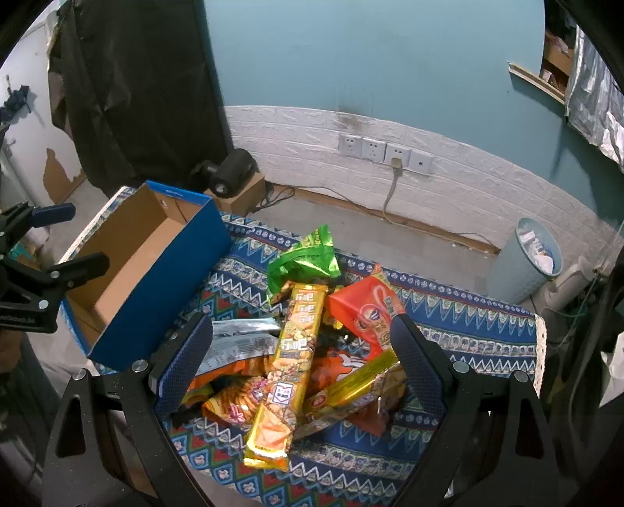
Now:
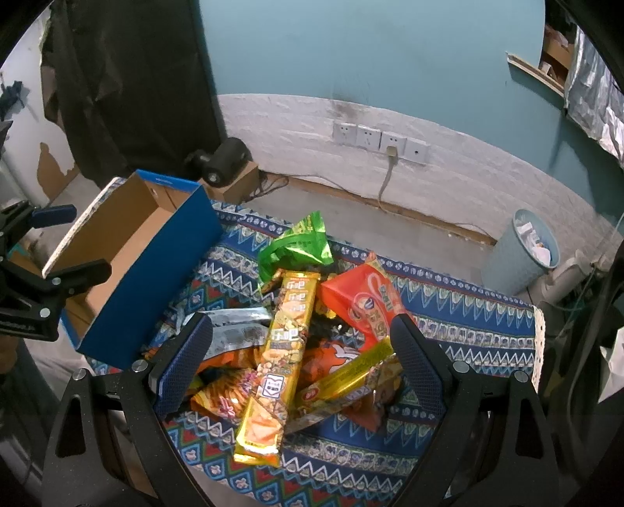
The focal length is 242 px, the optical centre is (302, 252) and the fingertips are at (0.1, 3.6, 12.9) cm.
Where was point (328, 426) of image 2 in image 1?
[334, 432]
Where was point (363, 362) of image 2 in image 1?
[369, 370]
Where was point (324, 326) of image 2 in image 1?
[331, 336]
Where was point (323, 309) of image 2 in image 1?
[331, 319]
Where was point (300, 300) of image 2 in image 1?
[309, 311]
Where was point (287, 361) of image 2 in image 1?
[296, 369]
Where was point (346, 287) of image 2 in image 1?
[352, 298]
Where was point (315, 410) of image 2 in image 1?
[323, 416]
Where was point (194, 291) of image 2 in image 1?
[204, 302]
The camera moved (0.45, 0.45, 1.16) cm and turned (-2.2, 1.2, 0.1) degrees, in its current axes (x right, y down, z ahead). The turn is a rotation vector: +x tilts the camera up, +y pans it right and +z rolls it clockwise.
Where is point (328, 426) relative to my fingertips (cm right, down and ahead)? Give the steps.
In image 1: (334, 432)
Lens distortion: too large to triangulate
Depth by eye ≈ 24.7 cm
Right of the camera ≈ 3.3 cm
Down from the camera ≈ 22.1 cm
Offset = (right, down, depth) - fingertips = (3.3, 22.1, 24.7) - (0.1, 3.6, 12.9) = (3.2, 18.5, 11.8) cm
Is that point where the fingertips would close? no
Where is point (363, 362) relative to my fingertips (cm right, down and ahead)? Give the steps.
In image 1: (369, 370)
Lens distortion: too large to triangulate
Depth by eye ≈ 21.0 cm
Right of the camera ≈ 5.9 cm
Down from the camera ≈ 10.6 cm
Offset = (right, down, depth) - fingertips = (5.9, 10.6, 21.0) - (0.1, 3.6, 12.9) = (5.8, 7.0, 8.1) cm
Is that point where the fingertips would close? no
